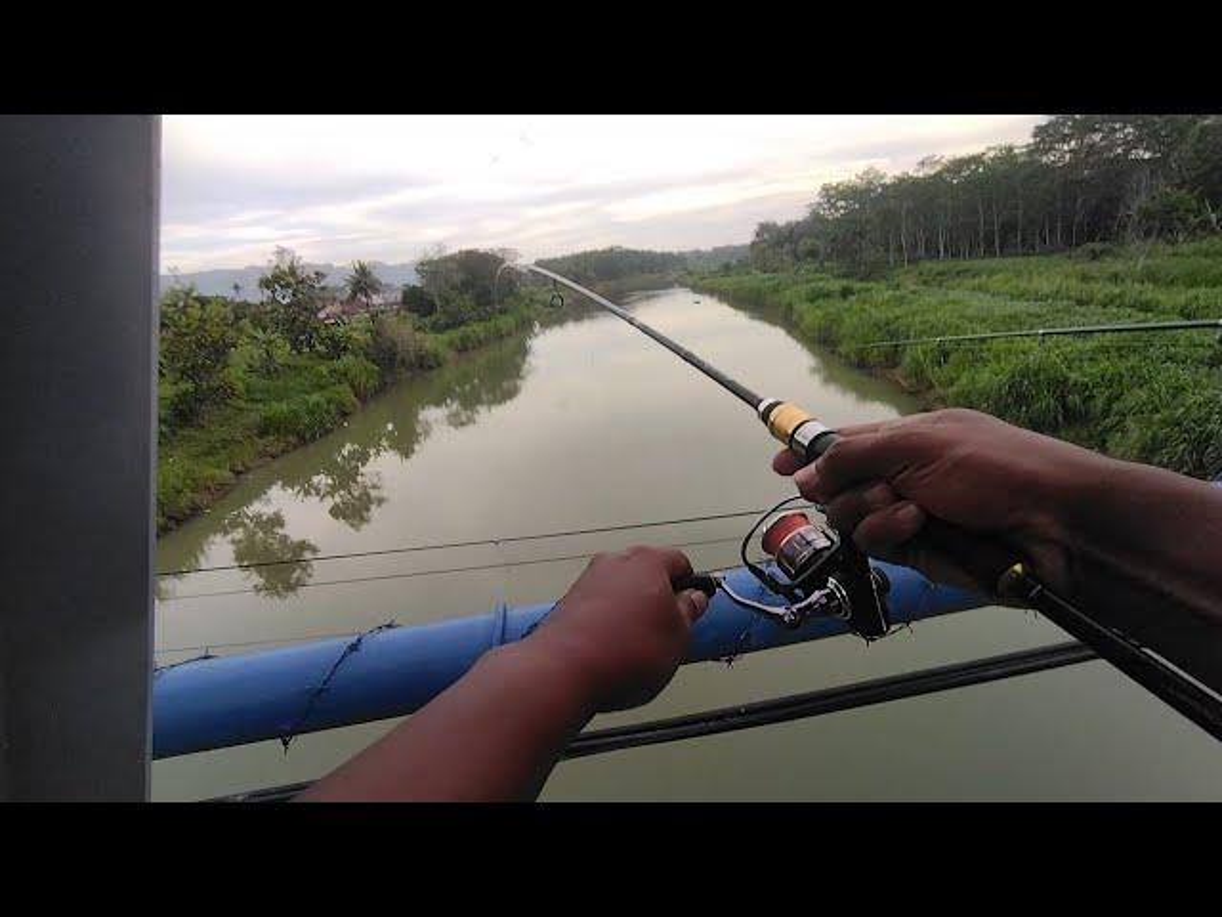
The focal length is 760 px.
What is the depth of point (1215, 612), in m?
0.380
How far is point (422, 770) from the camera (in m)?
0.296
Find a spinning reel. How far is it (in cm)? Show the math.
Pixel: (812, 574)
Edges: (745, 537), (888, 618)
Span in the image = sqrt((888 - 745)^2 + (618 - 537)^2) = 164 px
Real span ≈ 11.0 cm
Distance from the camera = focal length * real span / span in the image = 760 * 11.0 / 164 = 51.0 cm
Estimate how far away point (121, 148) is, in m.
0.347
